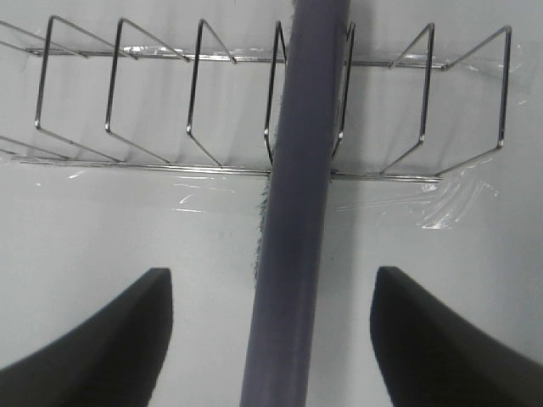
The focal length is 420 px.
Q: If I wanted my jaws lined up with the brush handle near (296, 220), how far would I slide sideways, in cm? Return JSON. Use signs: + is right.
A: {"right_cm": 1.4}
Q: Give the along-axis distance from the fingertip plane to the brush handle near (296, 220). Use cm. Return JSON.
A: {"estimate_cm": 8.9}
